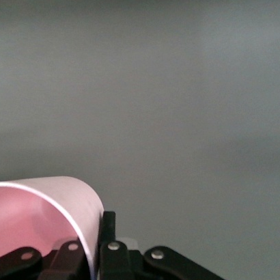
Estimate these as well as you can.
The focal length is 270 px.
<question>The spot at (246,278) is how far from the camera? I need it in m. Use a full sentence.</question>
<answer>The distance from the camera to the spot at (246,278) is 0.655 meters.</answer>
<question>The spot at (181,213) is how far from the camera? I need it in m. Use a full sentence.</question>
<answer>The distance from the camera to the spot at (181,213) is 0.610 meters.</answer>
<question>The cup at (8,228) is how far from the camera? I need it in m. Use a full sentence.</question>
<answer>The distance from the camera to the cup at (8,228) is 0.178 meters.</answer>
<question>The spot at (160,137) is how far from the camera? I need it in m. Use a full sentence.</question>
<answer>The distance from the camera to the spot at (160,137) is 0.567 meters.</answer>
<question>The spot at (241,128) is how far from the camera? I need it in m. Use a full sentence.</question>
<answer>The distance from the camera to the spot at (241,128) is 0.565 meters.</answer>
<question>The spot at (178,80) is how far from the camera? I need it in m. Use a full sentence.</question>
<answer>The distance from the camera to the spot at (178,80) is 0.539 meters.</answer>
